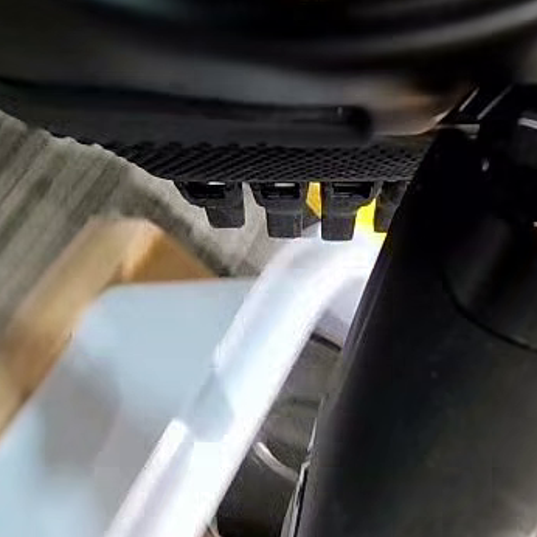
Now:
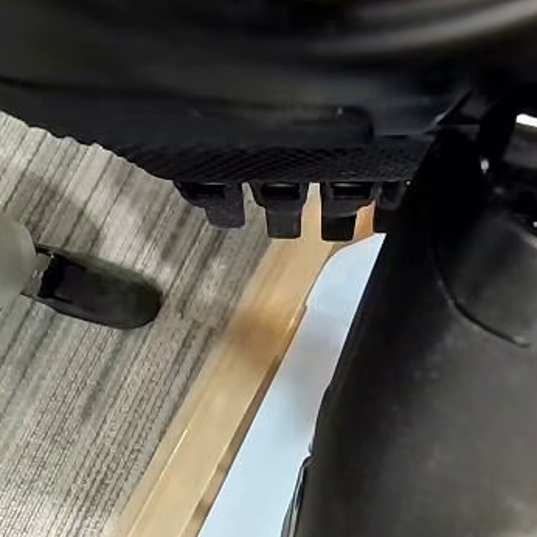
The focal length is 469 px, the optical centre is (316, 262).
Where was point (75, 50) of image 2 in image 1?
on the gripper
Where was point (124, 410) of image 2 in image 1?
out of view
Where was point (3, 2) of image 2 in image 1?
on the gripper
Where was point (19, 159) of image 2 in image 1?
out of view
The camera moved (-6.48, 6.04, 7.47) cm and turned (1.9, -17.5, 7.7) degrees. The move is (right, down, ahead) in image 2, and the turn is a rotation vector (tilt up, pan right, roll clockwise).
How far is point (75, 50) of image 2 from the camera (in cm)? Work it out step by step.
Match in image 1: it moves with the camera, so can't triangulate
Estimated depth ≈ 5.2 cm
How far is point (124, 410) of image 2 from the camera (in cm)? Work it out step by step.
Match in image 1: out of view, so can't triangulate
Estimated depth ≈ 51.3 cm
